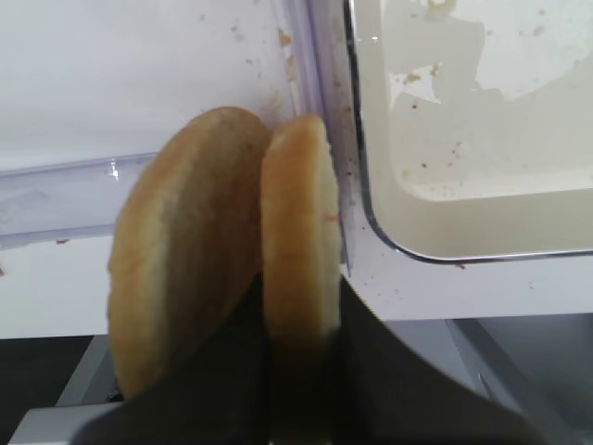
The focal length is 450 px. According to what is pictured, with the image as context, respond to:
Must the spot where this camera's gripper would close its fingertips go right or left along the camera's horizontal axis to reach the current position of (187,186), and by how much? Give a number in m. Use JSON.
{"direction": "left", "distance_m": 0.026}

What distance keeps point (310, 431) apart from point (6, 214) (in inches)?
6.86

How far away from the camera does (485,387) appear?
380 mm

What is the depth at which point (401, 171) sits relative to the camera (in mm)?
170

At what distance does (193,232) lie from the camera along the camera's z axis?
106 mm

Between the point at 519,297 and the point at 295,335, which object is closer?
the point at 295,335

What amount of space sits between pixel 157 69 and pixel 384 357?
0.12m

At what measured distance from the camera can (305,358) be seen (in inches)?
3.39

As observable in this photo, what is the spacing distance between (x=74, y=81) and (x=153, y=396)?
133mm

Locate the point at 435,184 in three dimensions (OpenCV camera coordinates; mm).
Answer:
(52, -6, 172)

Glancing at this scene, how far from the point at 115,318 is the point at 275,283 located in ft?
0.12

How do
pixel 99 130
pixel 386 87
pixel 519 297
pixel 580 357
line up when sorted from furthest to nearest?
1. pixel 580 357
2. pixel 519 297
3. pixel 99 130
4. pixel 386 87

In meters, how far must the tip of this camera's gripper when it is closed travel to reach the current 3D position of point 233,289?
0.02

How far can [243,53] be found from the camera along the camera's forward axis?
0.15m

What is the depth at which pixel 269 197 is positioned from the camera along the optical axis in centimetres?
9.1

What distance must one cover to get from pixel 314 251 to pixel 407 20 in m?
0.09

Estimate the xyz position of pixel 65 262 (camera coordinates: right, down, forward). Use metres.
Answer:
(-0.109, 0.029, 0.215)

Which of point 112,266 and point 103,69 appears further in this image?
point 103,69

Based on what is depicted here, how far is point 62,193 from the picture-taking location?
19.1 cm

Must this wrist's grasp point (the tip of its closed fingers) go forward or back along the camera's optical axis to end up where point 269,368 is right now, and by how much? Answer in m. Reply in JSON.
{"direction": "back", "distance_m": 0.033}

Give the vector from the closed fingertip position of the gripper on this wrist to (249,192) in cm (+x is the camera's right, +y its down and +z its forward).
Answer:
(-1.5, -3.1, 1.4)

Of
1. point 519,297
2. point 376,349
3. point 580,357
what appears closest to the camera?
point 376,349

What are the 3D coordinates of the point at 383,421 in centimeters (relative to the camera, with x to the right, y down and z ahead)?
(1.0, 2.7, 5.6)

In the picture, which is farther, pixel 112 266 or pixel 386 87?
pixel 386 87

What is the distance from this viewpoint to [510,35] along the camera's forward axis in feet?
0.46

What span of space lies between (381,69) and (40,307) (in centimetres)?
20.6

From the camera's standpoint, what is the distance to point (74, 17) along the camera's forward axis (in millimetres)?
149
